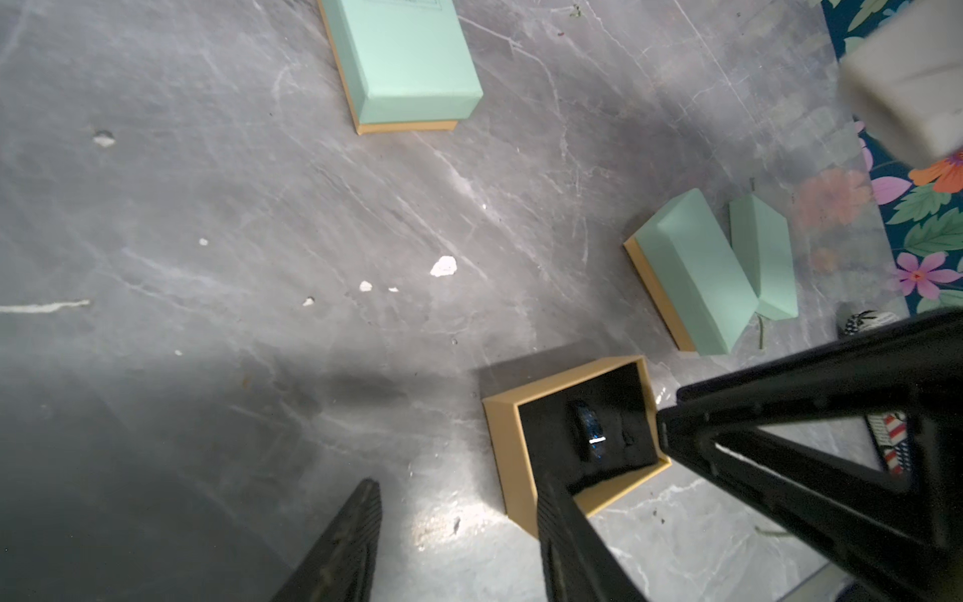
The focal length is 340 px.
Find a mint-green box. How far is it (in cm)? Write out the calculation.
Location: (406, 67)
Edge pixels: (342, 77), (465, 40)
Size in the image = √((465 - 342)² + (77 - 40)²) = 128 px
Real size ≈ 5.3 cm
Depth = focal length × real size / size in the image = 340 × 5.3 / 128 = 14.1 cm
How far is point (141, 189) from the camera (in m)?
0.109
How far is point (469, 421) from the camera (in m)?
0.143
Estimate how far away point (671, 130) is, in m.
0.254
